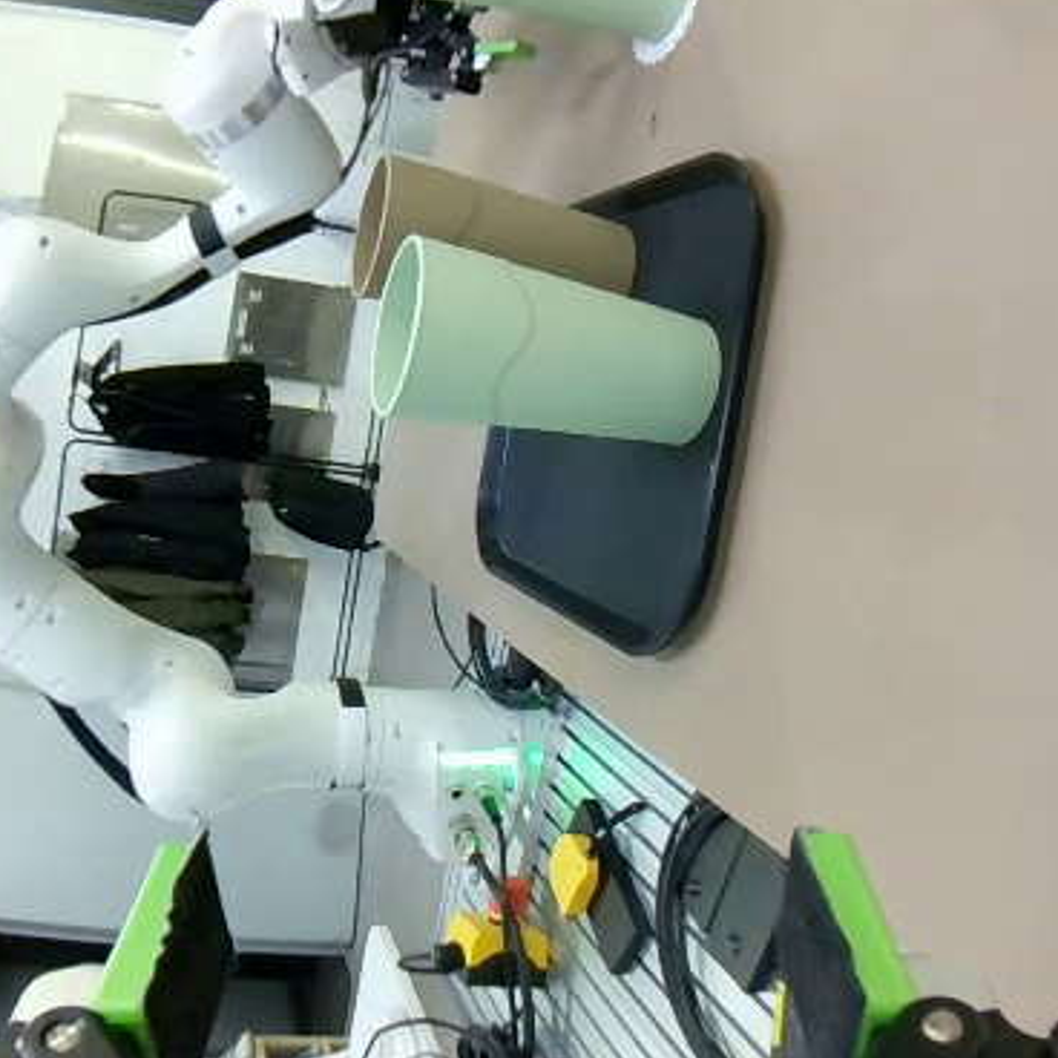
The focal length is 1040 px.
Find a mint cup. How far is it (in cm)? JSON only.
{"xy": [487, 340], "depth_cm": 45.3}
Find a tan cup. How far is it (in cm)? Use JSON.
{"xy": [461, 211], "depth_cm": 55.8}
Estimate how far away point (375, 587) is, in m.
4.69
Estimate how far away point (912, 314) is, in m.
0.37
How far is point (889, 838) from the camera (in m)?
0.35
